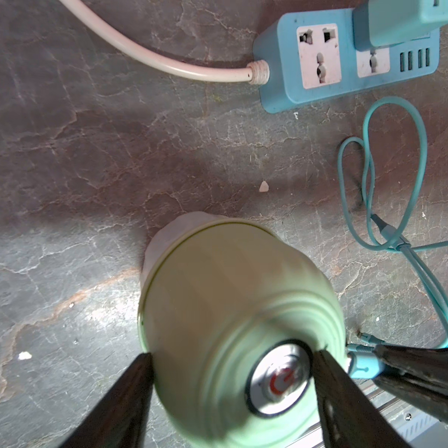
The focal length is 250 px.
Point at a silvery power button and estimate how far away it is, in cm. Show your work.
Position in the image: (278, 382)
Opposite edges: (257, 415), (300, 345)
Apparent size = √((300 - 257)² + (415 - 345)²) = 82 px
Physical size ≈ 2.7 cm
Distance from the camera = focal length × physical size / apparent size = 250 × 2.7 / 82 = 8.2 cm
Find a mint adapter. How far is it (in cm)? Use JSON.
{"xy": [408, 19], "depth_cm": 14.2}
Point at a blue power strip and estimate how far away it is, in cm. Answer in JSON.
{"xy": [281, 100], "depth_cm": 17.0}
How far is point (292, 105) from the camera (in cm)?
17.0
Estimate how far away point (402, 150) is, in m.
0.260
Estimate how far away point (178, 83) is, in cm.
16.3
